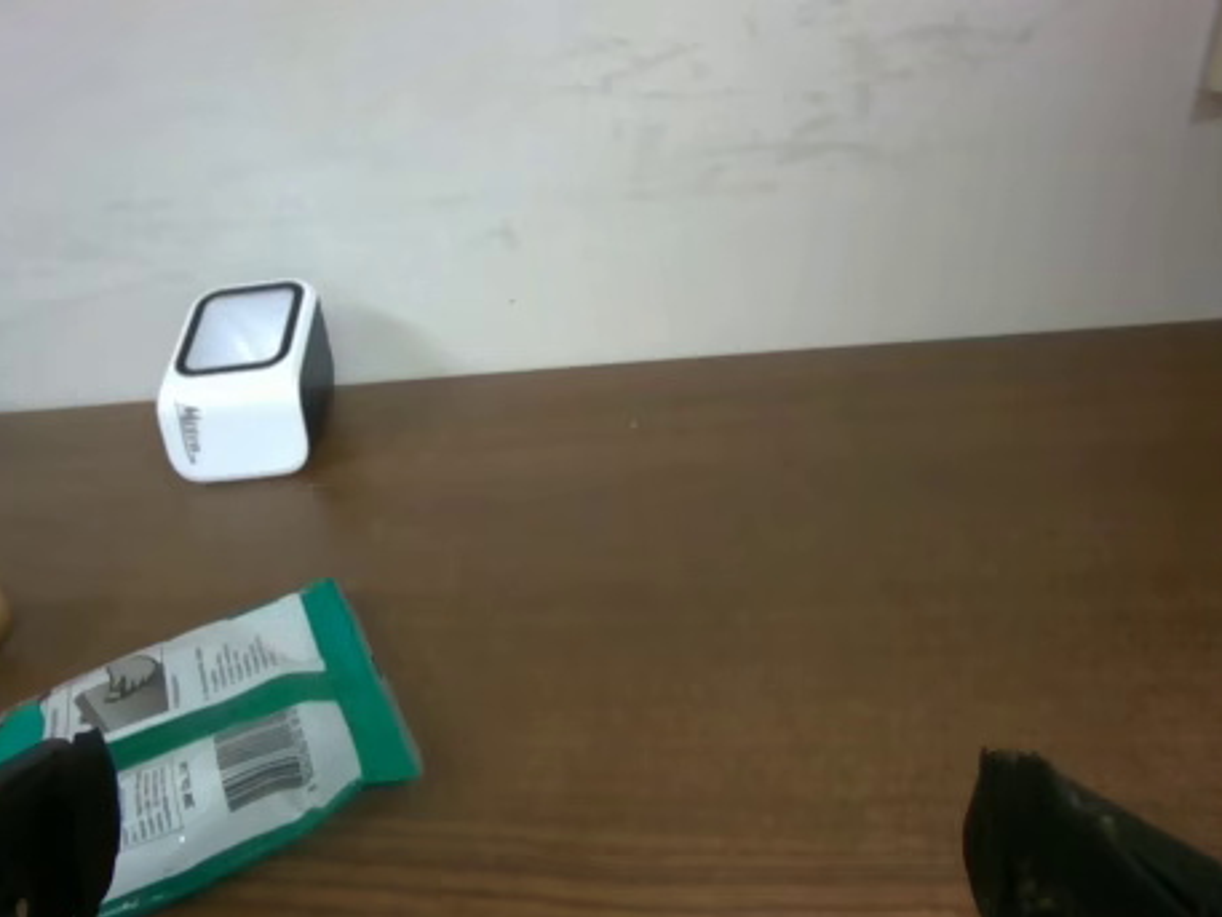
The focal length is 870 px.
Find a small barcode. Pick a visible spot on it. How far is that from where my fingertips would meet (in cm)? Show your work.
Where the fingertips would meet: pixel (517, 796), depth ~ 9.5 cm
Small barcode: pixel (263, 760), depth ~ 31.1 cm
Forward = object depth - fingertip depth = 31.1 - 9.5 = 21.6 cm
Right of the fingertips ~ -9.2 cm
Down from the fingertips ~ 6.7 cm
Distance = sqrt(forward**2 + right**2 + down**2) = sqrt(21.6**2 + (-9.2)**2 + 6.7**2) = 24.4 cm
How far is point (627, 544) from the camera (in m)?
0.426
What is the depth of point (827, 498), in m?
0.439
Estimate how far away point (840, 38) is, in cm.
50.2
